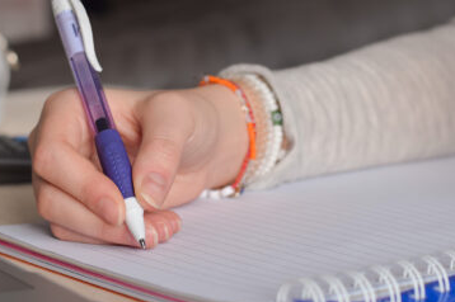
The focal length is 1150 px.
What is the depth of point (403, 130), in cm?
61.0
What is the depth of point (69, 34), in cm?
47.9
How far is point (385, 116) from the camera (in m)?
0.609
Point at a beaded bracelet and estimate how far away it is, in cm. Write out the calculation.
Location: (251, 140)
Opposite edges: (234, 196), (235, 83)
Size in the image = √((235 − 234)² + (196 − 83)²) = 113 px
Actual size ≈ 5.3 cm
Distance from the camera = focal length × actual size / size in the image = 1150 × 5.3 / 113 = 53.9 cm
